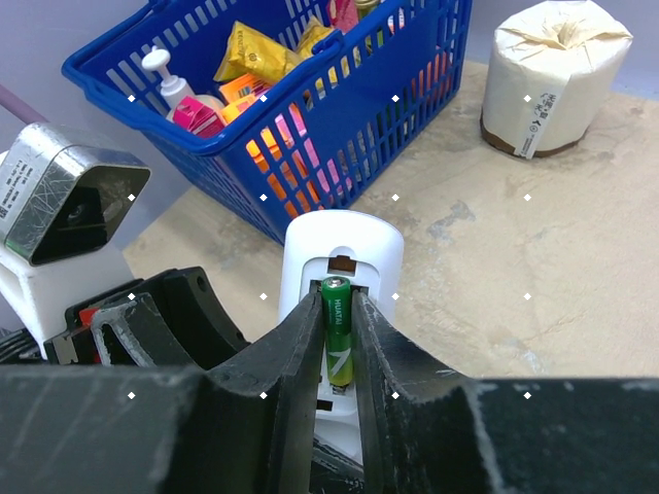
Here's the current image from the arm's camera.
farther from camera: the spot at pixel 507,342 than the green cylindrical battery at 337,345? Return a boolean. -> True
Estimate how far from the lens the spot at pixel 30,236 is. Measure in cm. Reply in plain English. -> The depth of the spot at pixel 30,236 is 12.3 cm.
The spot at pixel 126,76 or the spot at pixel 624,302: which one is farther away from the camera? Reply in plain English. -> Depth comparison of the spot at pixel 126,76 and the spot at pixel 624,302: the farther is the spot at pixel 126,76.
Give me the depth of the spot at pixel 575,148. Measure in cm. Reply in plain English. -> The estimated depth of the spot at pixel 575,148 from the camera is 45.4 cm.
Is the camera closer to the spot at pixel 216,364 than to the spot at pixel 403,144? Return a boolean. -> True
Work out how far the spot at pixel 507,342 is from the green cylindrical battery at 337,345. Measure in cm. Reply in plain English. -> The estimated distance from the green cylindrical battery at 337,345 to the spot at pixel 507,342 is 26.4 cm.
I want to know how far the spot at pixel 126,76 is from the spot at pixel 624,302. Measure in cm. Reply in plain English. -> The segment joining the spot at pixel 126,76 and the spot at pixel 624,302 has a length of 56.0 cm.
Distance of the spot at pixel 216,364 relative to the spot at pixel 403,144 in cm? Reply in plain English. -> The Euclidean distance from the spot at pixel 403,144 to the spot at pixel 216,364 measures 39.6 cm.
